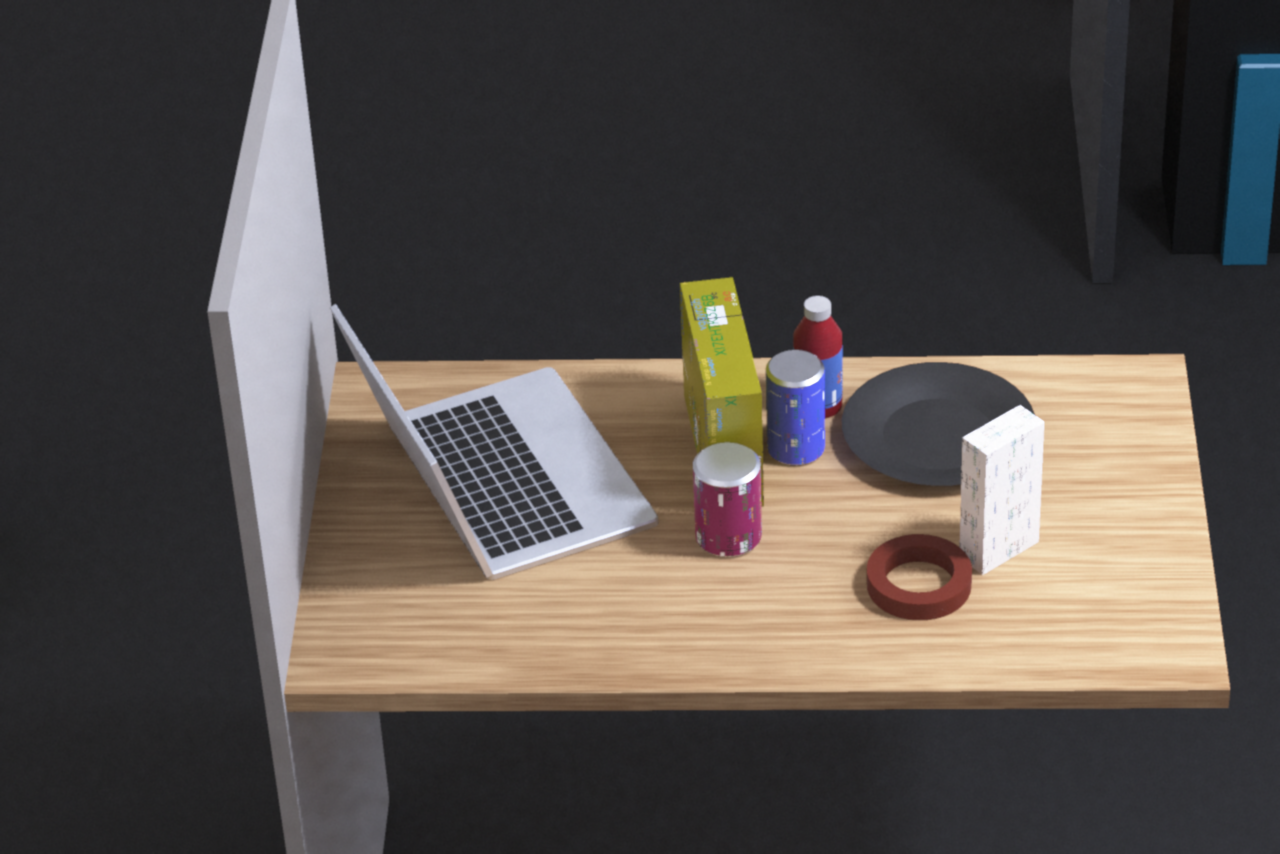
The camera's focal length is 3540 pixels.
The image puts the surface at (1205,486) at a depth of 17 ft.
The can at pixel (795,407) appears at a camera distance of 13 ft.
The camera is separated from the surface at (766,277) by 18 ft.
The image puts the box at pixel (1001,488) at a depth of 13 ft.
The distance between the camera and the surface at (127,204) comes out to 19 ft.
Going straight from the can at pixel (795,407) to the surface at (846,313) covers 5 ft.
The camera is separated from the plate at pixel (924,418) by 13 ft.
